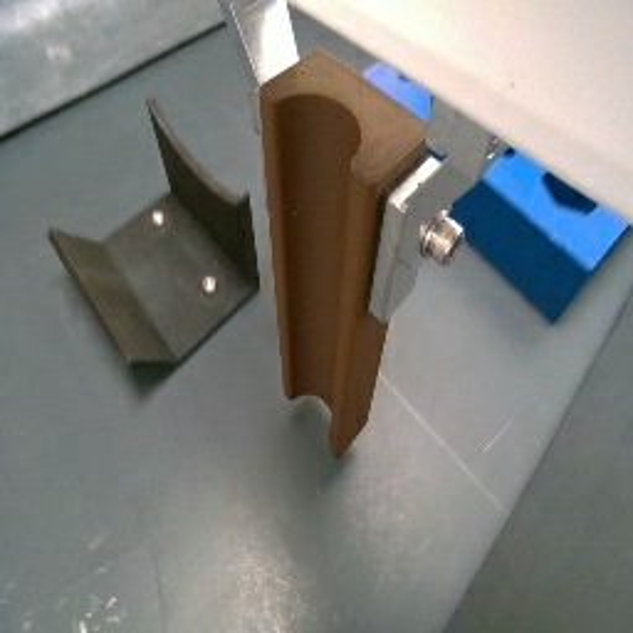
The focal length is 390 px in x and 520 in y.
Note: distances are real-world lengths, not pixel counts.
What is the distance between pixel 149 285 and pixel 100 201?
105mm

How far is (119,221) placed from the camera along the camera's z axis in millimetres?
345

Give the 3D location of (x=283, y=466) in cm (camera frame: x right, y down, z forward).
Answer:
(-1.7, 7.1, 25.1)

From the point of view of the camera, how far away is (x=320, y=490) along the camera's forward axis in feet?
0.800

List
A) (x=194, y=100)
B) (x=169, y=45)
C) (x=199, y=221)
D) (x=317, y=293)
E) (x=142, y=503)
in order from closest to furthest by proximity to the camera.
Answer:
1. (x=317, y=293)
2. (x=142, y=503)
3. (x=199, y=221)
4. (x=194, y=100)
5. (x=169, y=45)

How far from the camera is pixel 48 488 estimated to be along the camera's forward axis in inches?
9.55

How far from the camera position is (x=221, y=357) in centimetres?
28.5

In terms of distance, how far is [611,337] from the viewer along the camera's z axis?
281 millimetres

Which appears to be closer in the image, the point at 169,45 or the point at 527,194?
the point at 527,194

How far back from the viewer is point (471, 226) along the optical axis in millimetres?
325

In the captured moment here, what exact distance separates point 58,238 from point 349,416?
0.239 meters

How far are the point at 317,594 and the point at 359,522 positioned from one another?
3.9cm

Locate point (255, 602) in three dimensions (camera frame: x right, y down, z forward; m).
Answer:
(-0.030, 0.120, 0.217)

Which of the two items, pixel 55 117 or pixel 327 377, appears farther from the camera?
pixel 55 117

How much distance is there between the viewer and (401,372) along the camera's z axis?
0.921 feet

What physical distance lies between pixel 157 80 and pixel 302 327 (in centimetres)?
36.4

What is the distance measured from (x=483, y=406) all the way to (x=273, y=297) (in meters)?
0.166

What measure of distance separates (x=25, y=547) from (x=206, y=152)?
0.937 feet

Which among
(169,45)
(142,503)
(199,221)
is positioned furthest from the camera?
(169,45)

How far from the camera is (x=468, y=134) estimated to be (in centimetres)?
9.7

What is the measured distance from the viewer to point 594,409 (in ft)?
0.813

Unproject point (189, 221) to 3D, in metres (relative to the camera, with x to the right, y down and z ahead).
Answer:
(-0.104, -0.064, 0.335)

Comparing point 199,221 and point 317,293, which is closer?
point 317,293
